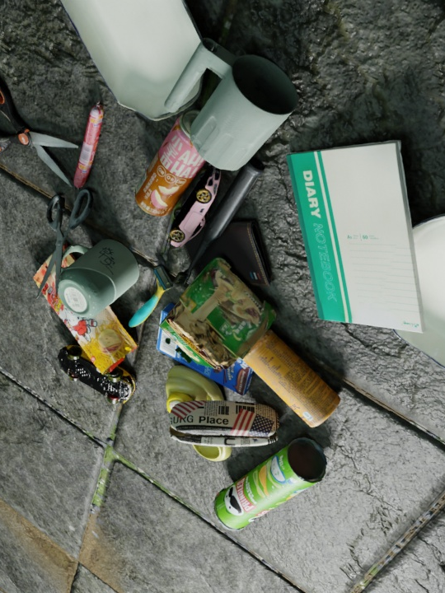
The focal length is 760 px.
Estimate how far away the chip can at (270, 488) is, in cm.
118.2
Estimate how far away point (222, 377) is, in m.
1.11
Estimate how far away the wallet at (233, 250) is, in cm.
101.3
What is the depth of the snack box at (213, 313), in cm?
103.0
